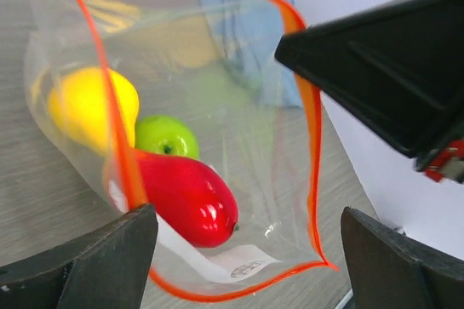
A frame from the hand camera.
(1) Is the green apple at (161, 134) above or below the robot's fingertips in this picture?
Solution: In the picture, the green apple at (161, 134) is above the robot's fingertips.
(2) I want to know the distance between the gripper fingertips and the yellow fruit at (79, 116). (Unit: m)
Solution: About 0.202 metres.
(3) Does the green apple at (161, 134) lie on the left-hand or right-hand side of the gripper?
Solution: Easy: left.
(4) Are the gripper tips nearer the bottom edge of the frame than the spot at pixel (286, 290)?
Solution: No.
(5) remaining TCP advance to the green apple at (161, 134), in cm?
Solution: Around 14.6 centimetres to go.
